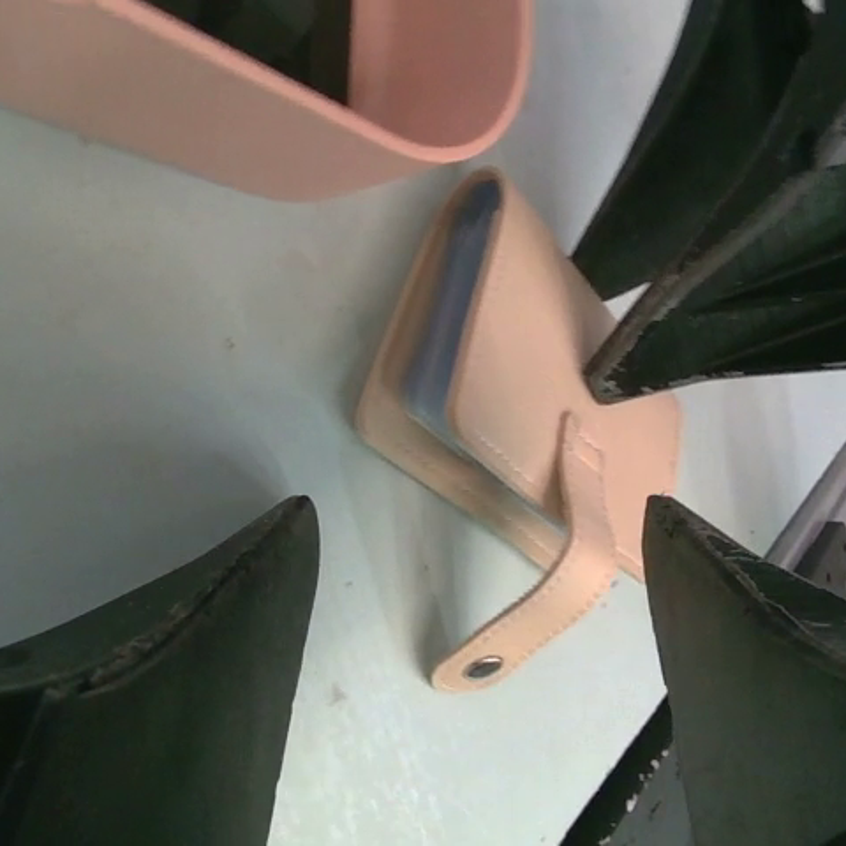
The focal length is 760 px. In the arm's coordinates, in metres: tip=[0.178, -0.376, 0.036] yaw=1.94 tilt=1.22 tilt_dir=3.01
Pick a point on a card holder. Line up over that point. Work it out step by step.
Card holder: at (480, 415)
Where the gripper would land: (367, 513)
Gap right in the image ≈ 0.008 m
Gap up in the image ≈ 0.021 m
Image right, in the arm's axes = (cos(yaw), sin(yaw)) = (cos(1.94), sin(1.94)) = (-0.361, 0.933)
Image up, in the arm's axes = (-sin(yaw), cos(yaw)) = (-0.933, -0.361)
Move = gap right × image right + gap up × image up = 0.008 × (-0.361, 0.933) + 0.021 × (-0.933, -0.361) = (-0.022, 0.000) m
New position = tip + move = (0.178, -0.376) + (-0.022, 0.000) = (0.156, -0.376) m
Length of the move = √((-0.022)² + 0.000²) = 0.022 m
Lined up already (within 0.02 m)? 0.022 ≥ 0.02, so no
